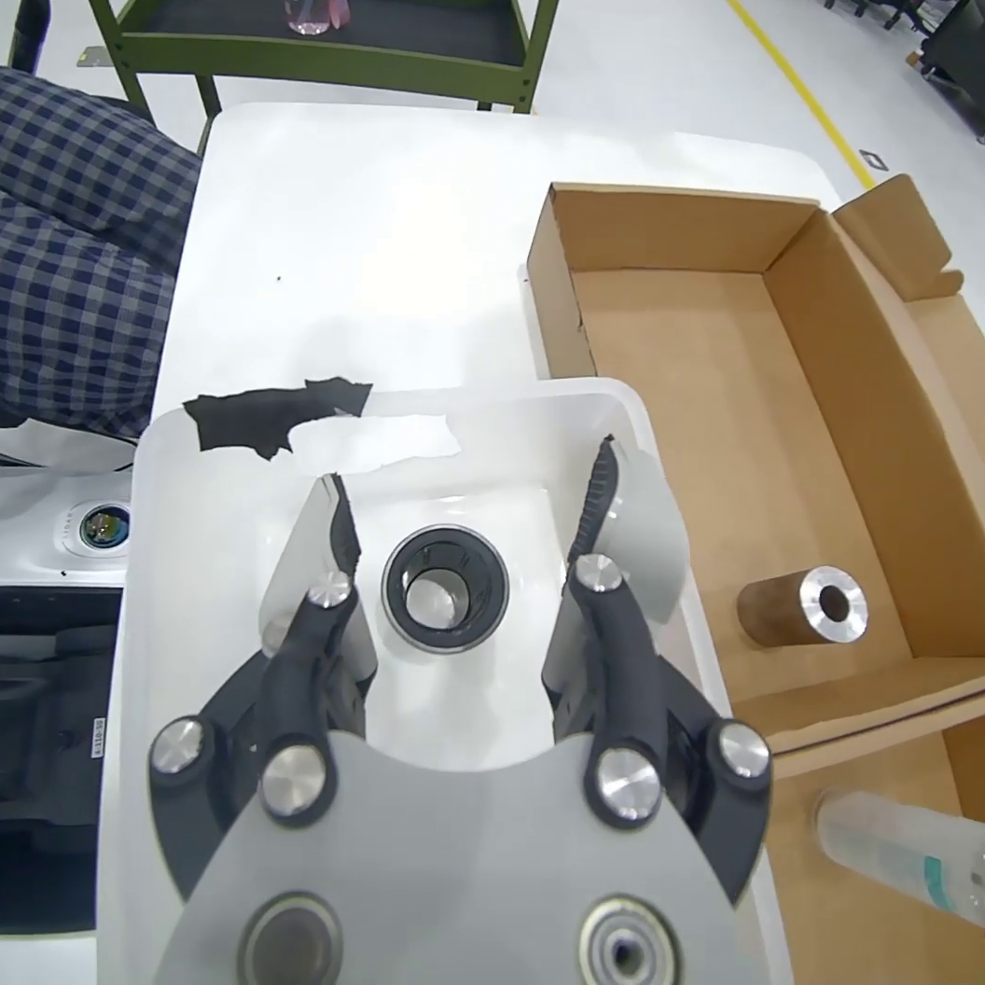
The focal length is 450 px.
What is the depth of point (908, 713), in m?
0.183
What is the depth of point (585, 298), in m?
0.325
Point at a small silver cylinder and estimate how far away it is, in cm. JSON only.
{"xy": [821, 603], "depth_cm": 22.0}
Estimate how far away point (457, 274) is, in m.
0.323
